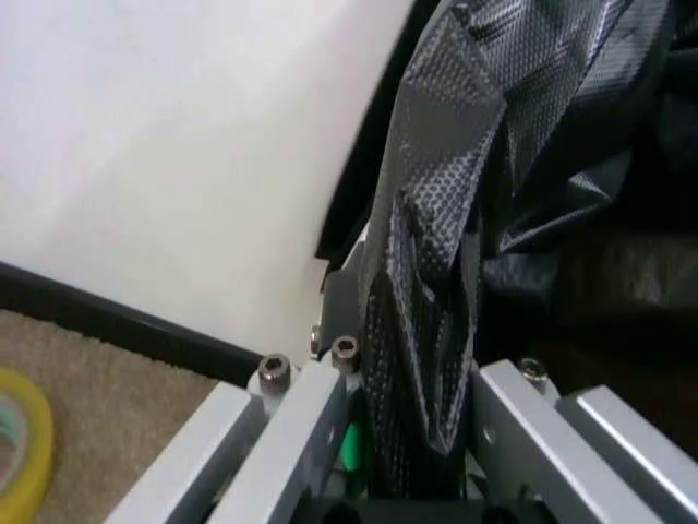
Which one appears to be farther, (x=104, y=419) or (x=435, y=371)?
(x=104, y=419)

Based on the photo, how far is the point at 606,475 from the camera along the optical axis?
0.061m

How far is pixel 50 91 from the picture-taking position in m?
0.283

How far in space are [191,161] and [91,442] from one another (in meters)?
0.249

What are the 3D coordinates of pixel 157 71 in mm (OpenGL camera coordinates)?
(-153, 117, -282)

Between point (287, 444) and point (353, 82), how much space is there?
27.1 cm

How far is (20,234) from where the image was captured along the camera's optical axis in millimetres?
345

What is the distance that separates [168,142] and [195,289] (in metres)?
0.134

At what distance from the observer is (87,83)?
28.2 cm

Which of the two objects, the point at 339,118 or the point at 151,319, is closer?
the point at 339,118

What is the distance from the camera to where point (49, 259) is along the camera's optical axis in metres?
0.362

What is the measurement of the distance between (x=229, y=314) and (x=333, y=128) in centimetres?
21.1

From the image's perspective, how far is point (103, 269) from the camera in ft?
1.224

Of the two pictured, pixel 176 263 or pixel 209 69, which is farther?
pixel 176 263

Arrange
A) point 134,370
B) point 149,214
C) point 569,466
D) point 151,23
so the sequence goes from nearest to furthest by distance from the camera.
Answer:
point 569,466 → point 151,23 → point 149,214 → point 134,370

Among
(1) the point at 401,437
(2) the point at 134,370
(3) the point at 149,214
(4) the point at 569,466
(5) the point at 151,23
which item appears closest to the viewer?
(4) the point at 569,466

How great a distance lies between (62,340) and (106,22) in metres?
0.285

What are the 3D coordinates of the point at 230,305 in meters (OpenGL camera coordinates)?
(-0.136, -0.034, -0.412)

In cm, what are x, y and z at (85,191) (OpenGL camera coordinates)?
(-24.5, 5.2, -32.8)

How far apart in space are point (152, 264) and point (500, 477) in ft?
1.260

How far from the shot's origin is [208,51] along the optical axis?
10.94 inches

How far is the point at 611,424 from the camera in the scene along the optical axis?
0.074 metres

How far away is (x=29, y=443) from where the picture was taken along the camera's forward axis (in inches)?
12.47
